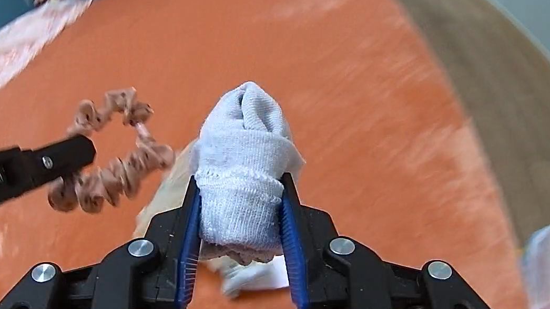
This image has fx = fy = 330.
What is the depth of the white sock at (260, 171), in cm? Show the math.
Physical span ≈ 3.9 cm
Endpoints: (195, 177), (300, 168)
Span in the image = √((300 − 195)² + (177 − 168)²) = 105 px
Distance = focal length × physical span / span in the image = 330 × 3.9 / 105 = 12.3 cm
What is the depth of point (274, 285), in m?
0.287
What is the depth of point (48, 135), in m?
0.673
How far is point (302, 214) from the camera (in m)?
0.095
